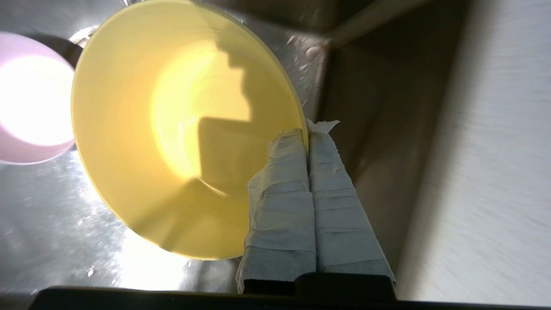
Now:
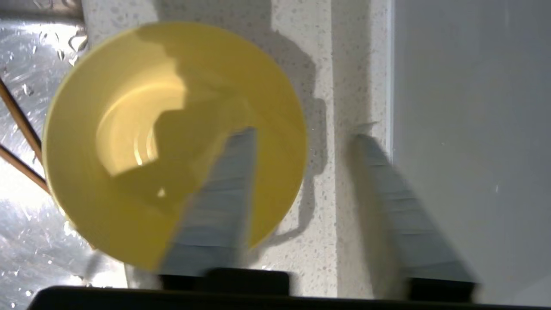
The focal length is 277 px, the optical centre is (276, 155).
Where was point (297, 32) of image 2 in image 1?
out of view
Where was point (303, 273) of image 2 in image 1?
out of view
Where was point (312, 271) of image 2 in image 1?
out of view
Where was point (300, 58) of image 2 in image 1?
out of view
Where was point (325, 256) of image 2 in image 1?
out of view
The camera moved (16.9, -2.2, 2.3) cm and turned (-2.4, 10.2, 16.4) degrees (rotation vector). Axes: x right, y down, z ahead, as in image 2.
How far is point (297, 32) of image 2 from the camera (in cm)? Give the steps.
In image 1: out of view, so can't triangulate
Depth by eye: about 20.2 cm
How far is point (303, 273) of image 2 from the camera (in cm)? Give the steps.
In image 1: out of view, so can't triangulate
Depth by eye: about 22.8 cm
